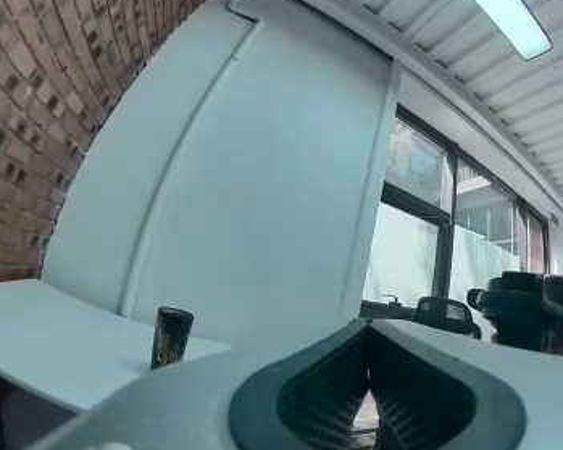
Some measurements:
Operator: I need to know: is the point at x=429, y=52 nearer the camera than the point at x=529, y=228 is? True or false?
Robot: True
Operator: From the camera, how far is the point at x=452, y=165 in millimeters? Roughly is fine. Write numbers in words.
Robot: One thousand eight hundred twenty-five millimetres
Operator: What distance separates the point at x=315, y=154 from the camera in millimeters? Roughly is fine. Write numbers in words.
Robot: One thousand one hundred ninety-one millimetres
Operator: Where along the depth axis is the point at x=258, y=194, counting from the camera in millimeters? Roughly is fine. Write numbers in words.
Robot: One thousand one hundred three millimetres
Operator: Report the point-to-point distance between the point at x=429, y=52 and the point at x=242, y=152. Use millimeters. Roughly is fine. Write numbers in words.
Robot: One thousand six hundred ninety-three millimetres
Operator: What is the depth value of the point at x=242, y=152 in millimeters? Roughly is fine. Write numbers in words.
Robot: One thousand one hundred six millimetres
